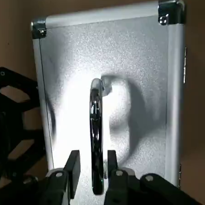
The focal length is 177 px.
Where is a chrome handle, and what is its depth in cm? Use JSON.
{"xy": [95, 123], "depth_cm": 13.4}
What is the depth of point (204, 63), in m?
0.283
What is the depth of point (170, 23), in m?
0.145
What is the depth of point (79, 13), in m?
0.167
